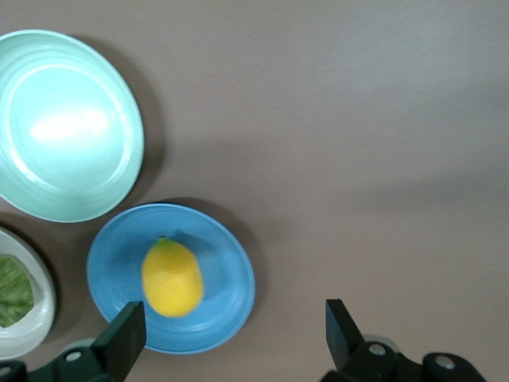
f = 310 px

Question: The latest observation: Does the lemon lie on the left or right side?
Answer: left

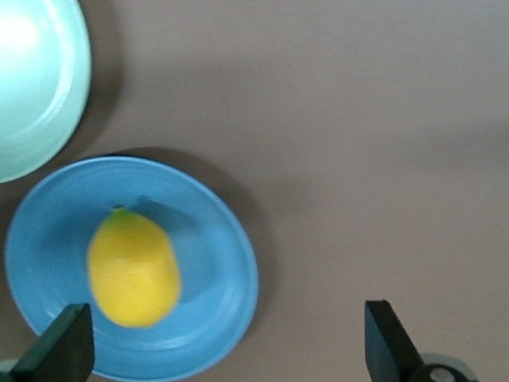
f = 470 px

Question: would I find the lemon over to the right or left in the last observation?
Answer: left

